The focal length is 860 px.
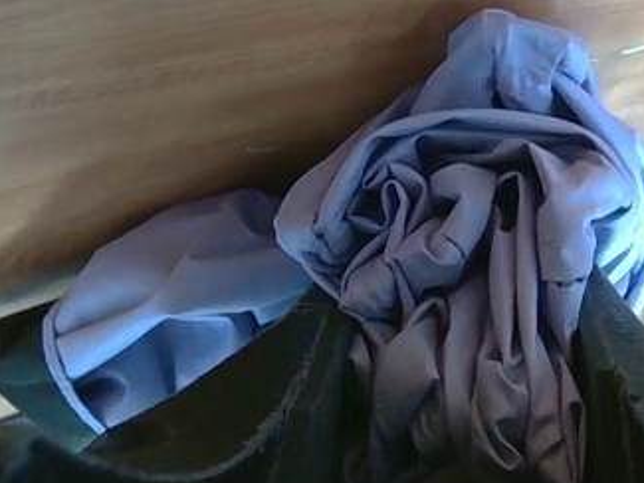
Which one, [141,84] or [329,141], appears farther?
[329,141]

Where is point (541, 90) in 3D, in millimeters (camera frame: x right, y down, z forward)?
(33, -22, 122)

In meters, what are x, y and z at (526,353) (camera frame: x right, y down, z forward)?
(0.026, 0.014, 0.109)

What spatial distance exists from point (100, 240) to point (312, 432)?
0.296ft

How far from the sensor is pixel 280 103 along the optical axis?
5.23 inches

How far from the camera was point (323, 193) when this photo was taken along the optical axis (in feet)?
0.415

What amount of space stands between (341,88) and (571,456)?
6.5 cm

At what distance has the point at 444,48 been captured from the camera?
13.3 cm

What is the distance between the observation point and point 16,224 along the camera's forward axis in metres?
0.145

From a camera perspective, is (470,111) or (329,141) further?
(329,141)

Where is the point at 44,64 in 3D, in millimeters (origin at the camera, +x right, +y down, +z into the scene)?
(-30, -20, 100)

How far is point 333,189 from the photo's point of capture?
0.408 ft

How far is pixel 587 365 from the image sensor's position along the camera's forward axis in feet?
0.335

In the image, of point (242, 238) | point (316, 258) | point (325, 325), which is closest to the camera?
point (325, 325)

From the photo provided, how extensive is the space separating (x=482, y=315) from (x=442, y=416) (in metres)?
0.014

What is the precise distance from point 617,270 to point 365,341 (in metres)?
0.040

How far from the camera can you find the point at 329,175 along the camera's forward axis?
12.8 centimetres

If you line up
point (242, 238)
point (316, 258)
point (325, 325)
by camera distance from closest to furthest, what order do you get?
point (325, 325)
point (316, 258)
point (242, 238)

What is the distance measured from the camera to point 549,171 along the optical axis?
115 mm

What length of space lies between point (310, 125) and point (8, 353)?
69 millimetres

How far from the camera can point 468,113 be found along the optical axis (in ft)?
0.395
